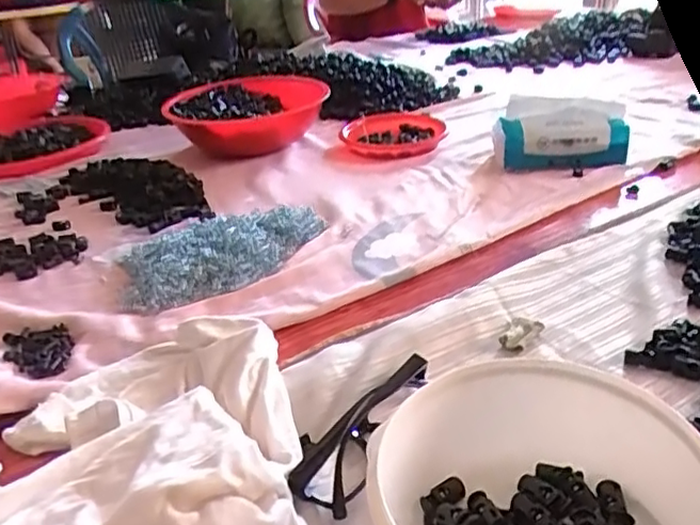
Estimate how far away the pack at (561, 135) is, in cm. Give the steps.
Opposite edges: (492, 131), (630, 137)
Physical span: about 17.1 cm
Apparent span = sqrt((630 - 492)^2 + (137 - 131)^2) = 138 px
Focal length: about 630 px
Distance = focal length * physical span / apparent span = 630 * 17.1 / 138 = 78.1 cm
